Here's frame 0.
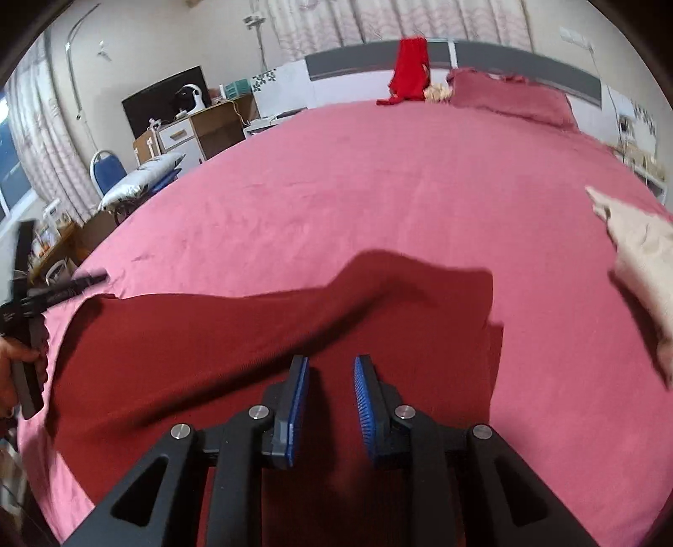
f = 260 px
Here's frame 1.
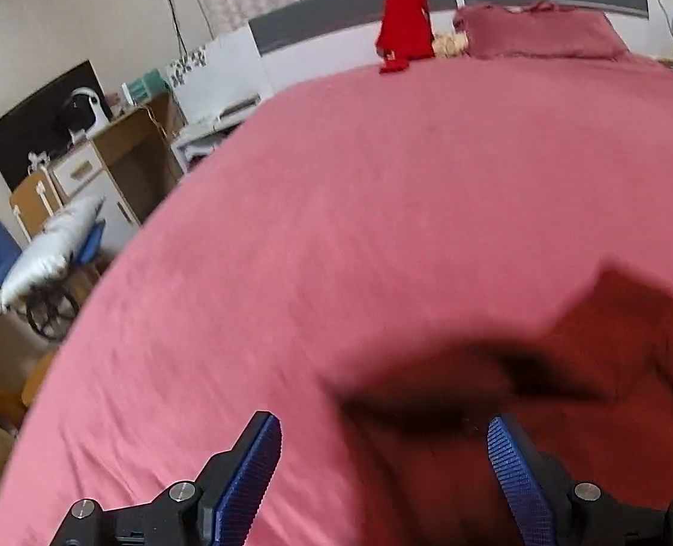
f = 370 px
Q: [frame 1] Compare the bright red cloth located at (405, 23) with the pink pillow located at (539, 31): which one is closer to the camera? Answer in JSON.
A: {"result": "pink pillow"}
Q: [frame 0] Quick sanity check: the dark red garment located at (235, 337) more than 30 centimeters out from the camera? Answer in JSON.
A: {"result": false}
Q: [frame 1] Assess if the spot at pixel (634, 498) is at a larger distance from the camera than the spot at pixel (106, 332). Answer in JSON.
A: {"result": false}
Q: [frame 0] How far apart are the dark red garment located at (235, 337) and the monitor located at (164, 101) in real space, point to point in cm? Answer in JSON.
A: {"result_cm": 218.8}
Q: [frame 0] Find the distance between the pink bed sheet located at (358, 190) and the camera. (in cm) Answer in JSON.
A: {"result_cm": 30.6}
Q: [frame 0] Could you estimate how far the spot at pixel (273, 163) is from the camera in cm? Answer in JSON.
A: {"result_cm": 48.6}
